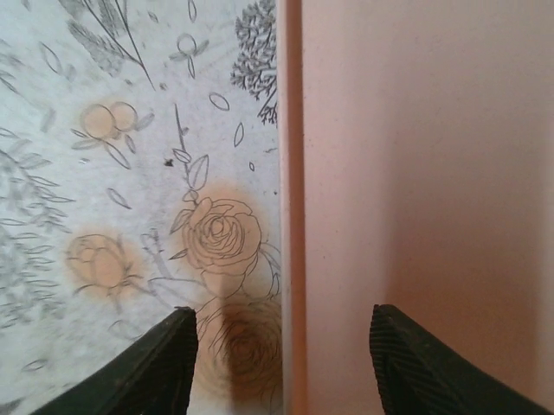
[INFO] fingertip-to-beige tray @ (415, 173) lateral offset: Right 0.05 metres
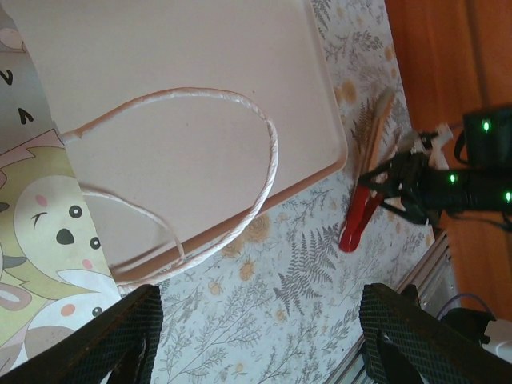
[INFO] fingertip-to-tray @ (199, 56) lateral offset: Left 0.06 metres
